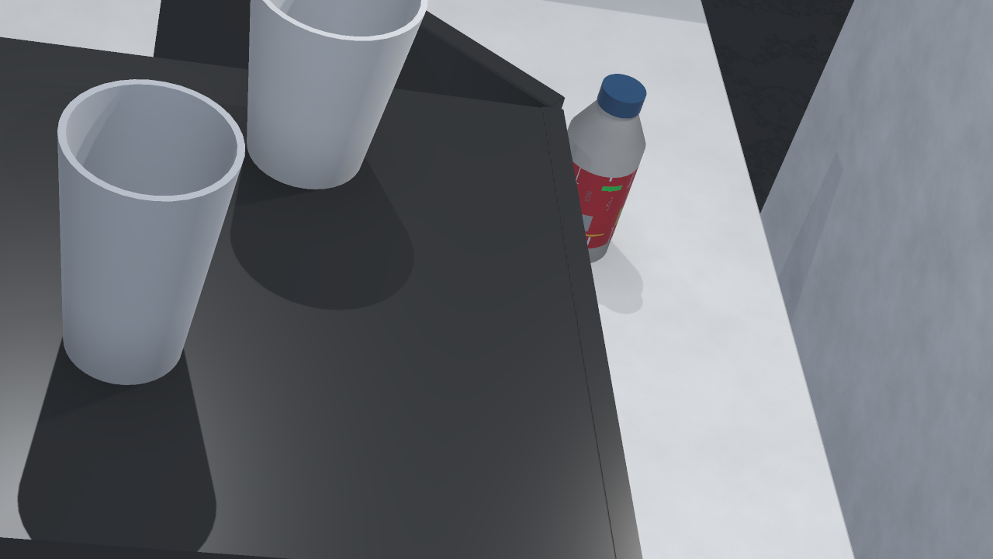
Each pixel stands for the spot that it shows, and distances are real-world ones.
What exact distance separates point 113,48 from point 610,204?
0.38m

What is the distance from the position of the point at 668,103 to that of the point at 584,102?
0.07 metres

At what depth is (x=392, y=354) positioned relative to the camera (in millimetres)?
819

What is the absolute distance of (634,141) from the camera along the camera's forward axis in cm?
124.8

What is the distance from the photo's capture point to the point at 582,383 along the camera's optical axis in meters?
0.83

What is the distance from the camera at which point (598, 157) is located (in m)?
1.24

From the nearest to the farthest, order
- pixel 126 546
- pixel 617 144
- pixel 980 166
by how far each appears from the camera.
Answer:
pixel 126 546
pixel 617 144
pixel 980 166

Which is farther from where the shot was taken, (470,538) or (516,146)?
(516,146)

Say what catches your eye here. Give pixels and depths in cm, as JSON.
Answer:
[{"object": "cup", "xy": [135, 237], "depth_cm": 70.4}]

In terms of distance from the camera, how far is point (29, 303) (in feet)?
2.60

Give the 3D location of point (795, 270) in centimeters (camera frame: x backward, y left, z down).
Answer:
(-173.5, -27.4, -0.8)

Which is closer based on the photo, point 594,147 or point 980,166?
point 594,147

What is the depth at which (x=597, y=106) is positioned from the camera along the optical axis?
4.076 ft

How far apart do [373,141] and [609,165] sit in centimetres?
35.3

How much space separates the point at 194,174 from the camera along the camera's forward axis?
29.76 inches

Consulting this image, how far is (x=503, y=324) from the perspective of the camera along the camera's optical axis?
2.785 ft

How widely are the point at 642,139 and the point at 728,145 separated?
8.06 inches

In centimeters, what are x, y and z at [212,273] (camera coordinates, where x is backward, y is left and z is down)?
(-82.9, 12.4, -0.3)
